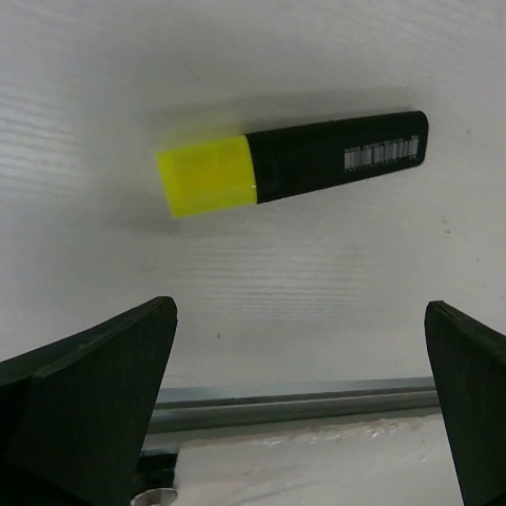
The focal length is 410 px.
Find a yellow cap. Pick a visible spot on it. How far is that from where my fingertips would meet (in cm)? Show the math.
Where the fingertips would meet: pixel (297, 306), depth ≈ 14.9 cm
Yellow cap: pixel (208, 176), depth ≈ 14.4 cm
Forward = object depth − fingertip depth = 14.4 − 14.9 = -0.5 cm
Right of the fingertips ≈ -3.1 cm
Down from the fingertips ≈ -4.6 cm
Distance = √(forward² + right² + down²) = √((-0.5)² + (-3.1)² + (-4.6)²) = 5.6 cm
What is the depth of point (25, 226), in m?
0.150
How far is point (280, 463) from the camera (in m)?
0.311
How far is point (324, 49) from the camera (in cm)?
14.4
